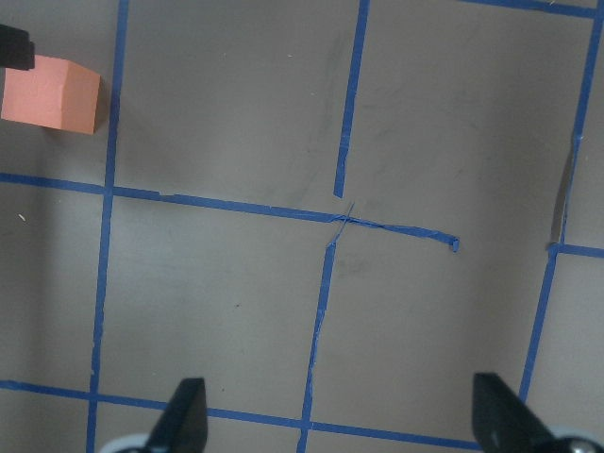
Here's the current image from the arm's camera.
The z-distance from the camera to the point at x=443, y=15 is 0.438m.
Going straight from the point at x=522, y=132 to the point at x=443, y=15 covers 0.144m.
The image puts the point at x=309, y=195 at a depth of 0.465m.
As the crow flies, the point at x=341, y=380 to the point at x=471, y=385 is 0.146m.
The distance between the lens and the point at x=372, y=326 is 0.484m.
The z-distance from the camera to the point at x=146, y=377 is 0.497m.
